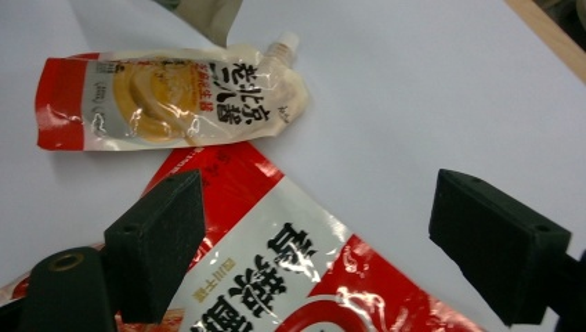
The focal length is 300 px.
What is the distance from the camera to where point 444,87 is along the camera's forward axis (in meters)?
0.264

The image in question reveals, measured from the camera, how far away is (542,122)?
271mm

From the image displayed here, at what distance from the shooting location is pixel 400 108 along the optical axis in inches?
9.65

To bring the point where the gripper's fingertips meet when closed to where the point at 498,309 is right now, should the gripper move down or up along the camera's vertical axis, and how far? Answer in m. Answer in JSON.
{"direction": "down", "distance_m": 0.028}

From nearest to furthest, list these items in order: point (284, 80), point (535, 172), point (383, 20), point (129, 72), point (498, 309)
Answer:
point (498, 309)
point (129, 72)
point (284, 80)
point (535, 172)
point (383, 20)

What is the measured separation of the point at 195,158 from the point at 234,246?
57mm

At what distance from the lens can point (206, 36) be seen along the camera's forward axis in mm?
236

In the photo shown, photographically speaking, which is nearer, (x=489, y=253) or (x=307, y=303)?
(x=489, y=253)

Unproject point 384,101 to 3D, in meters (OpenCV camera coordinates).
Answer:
(0.076, -0.052, 0.245)

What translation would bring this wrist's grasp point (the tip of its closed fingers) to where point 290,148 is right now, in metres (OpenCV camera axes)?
(-0.010, -0.018, 0.099)

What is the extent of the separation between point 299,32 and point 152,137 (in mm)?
155

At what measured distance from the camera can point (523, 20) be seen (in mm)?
329

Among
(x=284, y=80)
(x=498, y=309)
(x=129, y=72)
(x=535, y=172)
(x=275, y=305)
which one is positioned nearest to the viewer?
(x=498, y=309)

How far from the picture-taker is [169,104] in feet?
0.590

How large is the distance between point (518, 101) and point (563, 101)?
5.2 cm

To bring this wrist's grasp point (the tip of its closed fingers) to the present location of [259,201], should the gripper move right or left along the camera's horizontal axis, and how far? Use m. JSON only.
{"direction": "left", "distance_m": 0.029}

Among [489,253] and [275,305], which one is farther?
[275,305]

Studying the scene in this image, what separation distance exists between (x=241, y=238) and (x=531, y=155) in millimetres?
251

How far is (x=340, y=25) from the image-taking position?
270 millimetres

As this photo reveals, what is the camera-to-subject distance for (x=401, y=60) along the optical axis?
26.8 cm

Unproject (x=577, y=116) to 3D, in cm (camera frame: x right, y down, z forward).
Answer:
(26.9, -4.6, 28.2)

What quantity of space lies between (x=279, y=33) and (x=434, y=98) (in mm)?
143

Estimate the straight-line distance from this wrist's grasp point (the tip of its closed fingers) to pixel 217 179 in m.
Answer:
0.081

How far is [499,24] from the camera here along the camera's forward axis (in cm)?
31.7

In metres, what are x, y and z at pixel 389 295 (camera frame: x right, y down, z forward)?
(0.058, 0.078, 0.179)

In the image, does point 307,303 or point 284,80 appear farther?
point 284,80

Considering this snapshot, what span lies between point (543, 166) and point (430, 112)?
106 mm
